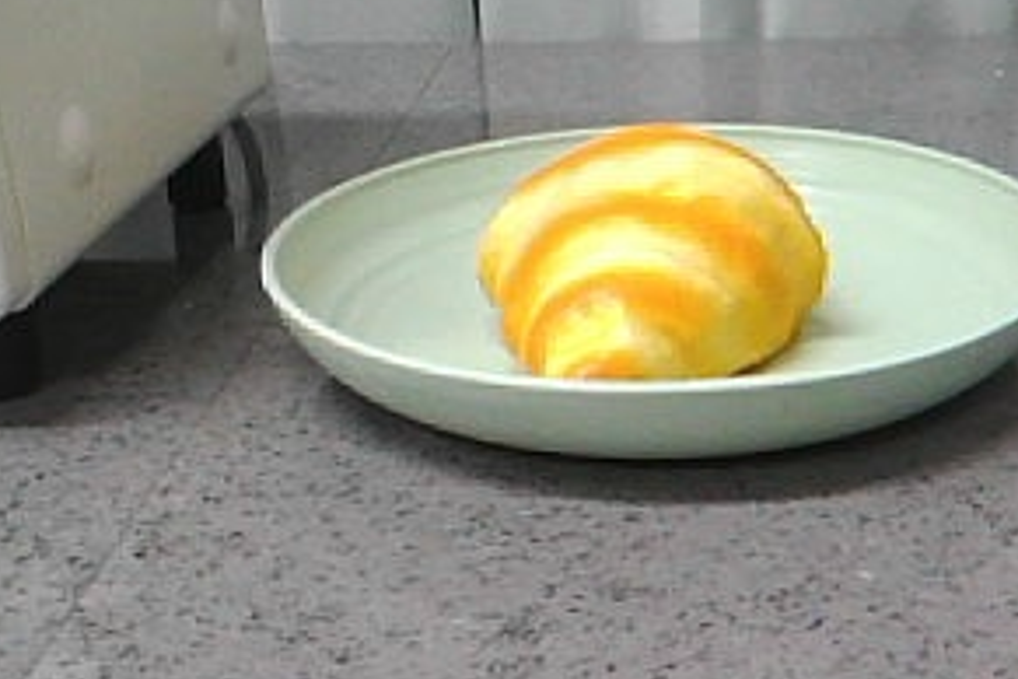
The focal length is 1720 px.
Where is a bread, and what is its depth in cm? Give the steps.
Location: (648, 257)
Endpoints: (481, 252), (823, 252)
Size in pixels = 823 - 481 = 342 px
Actual size ~ 8.1 cm
Distance from the camera = focal length * actual size / size in pixels = 1720 * 8.1 / 342 = 40.7 cm
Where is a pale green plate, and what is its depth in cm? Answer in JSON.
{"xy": [953, 257], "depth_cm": 45.5}
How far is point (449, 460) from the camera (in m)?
0.38
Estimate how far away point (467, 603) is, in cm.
32.0
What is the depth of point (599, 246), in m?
0.38
